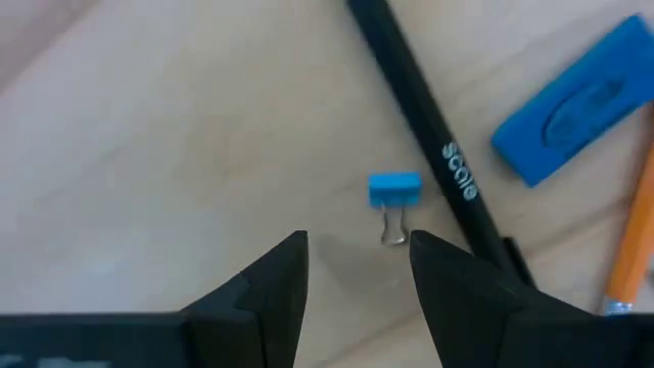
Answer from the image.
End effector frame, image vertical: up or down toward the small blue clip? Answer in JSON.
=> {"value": "up"}
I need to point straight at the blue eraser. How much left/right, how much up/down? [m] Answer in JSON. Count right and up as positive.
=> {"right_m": 0.059, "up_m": 0.046}
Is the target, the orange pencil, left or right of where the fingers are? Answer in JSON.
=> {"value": "right"}
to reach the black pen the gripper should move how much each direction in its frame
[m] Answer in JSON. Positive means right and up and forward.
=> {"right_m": 0.021, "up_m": 0.030, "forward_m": 0.002}
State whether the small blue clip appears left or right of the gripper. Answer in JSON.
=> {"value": "right"}
